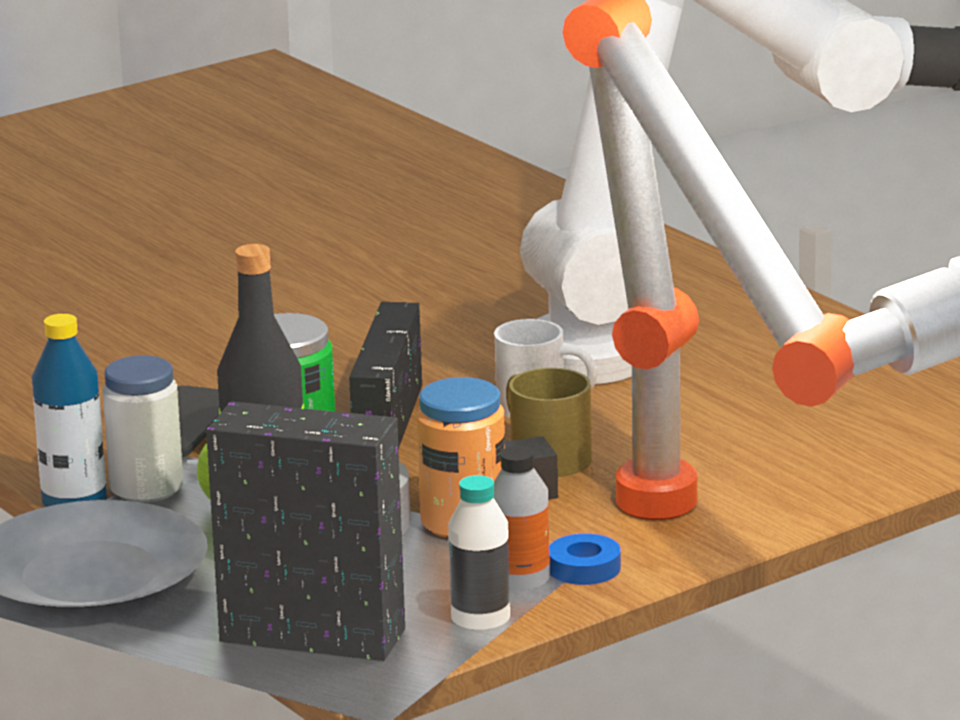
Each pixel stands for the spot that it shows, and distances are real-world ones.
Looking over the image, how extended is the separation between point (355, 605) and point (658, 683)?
1.904 metres

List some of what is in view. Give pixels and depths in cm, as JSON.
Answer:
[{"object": "mug", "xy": [553, 413], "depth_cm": 344.6}]

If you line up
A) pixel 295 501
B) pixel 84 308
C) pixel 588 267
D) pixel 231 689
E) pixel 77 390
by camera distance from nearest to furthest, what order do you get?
pixel 295 501 → pixel 77 390 → pixel 588 267 → pixel 84 308 → pixel 231 689

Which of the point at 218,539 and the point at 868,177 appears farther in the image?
the point at 868,177

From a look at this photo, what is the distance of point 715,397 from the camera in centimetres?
363.4

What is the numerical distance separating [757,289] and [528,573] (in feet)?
1.253

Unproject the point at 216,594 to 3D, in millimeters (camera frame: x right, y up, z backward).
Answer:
(-230, -205, -3163)

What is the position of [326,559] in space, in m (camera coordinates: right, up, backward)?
(-0.132, -0.172, -3.117)

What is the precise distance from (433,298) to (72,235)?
1.512ft

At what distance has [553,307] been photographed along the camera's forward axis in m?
3.680

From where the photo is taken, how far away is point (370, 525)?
3091mm

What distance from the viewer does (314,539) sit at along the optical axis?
3112 millimetres

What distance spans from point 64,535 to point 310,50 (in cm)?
261.7

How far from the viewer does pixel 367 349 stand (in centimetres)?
353.5

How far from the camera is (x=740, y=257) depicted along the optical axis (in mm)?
3055

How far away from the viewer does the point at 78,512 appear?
3386 mm

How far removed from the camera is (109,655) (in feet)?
16.734

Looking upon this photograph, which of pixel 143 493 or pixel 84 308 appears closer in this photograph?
pixel 143 493
